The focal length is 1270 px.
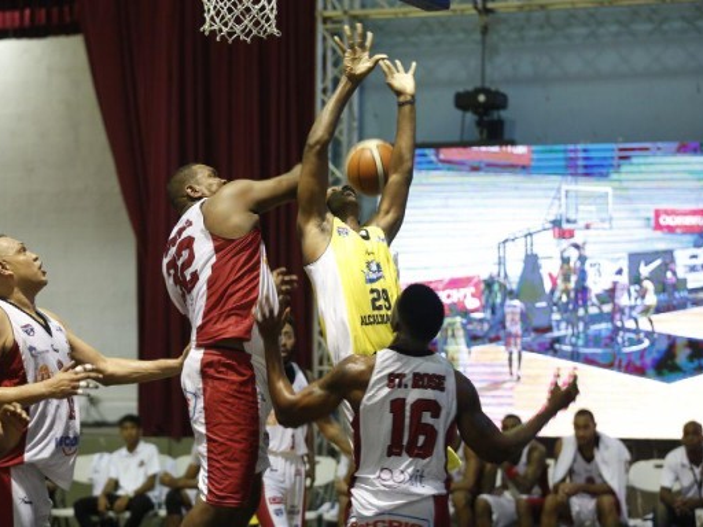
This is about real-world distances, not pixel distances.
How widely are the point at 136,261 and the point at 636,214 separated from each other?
5477 millimetres

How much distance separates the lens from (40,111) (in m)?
14.7

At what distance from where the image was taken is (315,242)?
6045 mm

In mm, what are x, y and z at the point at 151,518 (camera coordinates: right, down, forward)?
(-1883, 2401, 11949)

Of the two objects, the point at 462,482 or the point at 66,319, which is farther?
the point at 66,319

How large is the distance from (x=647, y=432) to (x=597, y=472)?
3.87 feet

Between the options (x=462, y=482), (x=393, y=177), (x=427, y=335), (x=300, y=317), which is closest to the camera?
(x=427, y=335)

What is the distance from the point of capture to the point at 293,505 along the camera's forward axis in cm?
903

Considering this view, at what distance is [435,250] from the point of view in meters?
12.1

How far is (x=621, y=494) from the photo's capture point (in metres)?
10.5

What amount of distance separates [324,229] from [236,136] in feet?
23.6

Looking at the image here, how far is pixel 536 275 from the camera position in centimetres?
1180

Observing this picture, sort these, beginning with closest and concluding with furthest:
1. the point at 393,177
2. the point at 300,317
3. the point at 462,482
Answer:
the point at 393,177 → the point at 462,482 → the point at 300,317

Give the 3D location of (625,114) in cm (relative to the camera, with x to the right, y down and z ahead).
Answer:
(276, -150, 1272)

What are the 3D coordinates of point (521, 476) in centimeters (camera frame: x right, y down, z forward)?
(145, 183, 1085)

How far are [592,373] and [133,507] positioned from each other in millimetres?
4356

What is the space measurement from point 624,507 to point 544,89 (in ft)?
15.0

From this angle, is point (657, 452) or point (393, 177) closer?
point (393, 177)

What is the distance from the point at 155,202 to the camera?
521 inches

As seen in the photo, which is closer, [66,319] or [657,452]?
[657,452]

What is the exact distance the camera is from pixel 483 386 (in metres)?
11.9

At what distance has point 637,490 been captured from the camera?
39.5ft

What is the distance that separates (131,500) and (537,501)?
369cm
